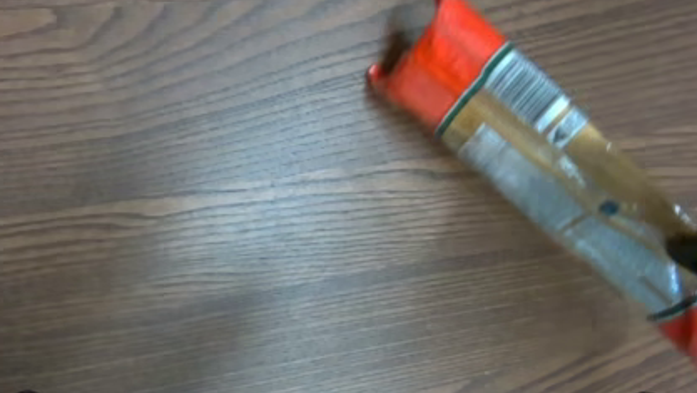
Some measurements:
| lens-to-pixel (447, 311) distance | 39.3 centimeters |
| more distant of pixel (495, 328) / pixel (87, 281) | pixel (495, 328) |
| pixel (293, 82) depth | 37.1 centimeters |
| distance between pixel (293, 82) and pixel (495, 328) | 23.0 centimeters |
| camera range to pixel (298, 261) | 36.4 centimeters |
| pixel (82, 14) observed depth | 33.6 centimeters |
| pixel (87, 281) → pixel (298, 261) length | 13.3 centimeters |
